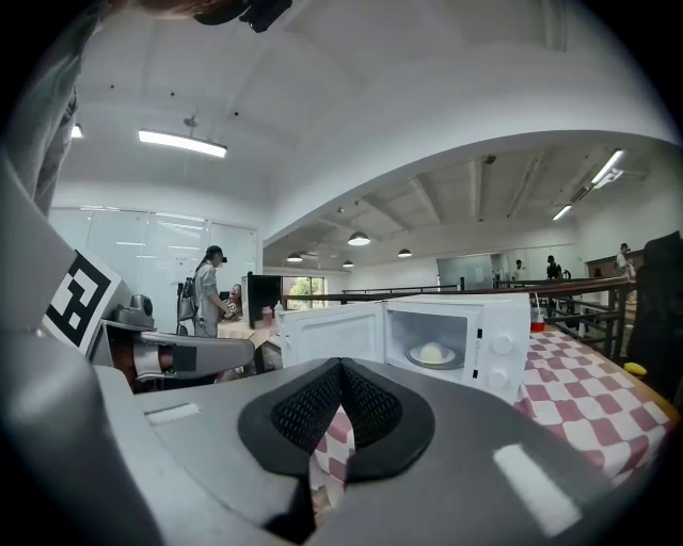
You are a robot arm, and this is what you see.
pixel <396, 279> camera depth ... 5.28 m
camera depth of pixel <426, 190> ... 3.41 m
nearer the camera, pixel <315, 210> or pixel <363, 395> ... pixel <363, 395>
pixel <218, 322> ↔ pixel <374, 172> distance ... 2.24 m
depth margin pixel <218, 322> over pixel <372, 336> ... 0.79 m
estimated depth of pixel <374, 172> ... 1.56 m
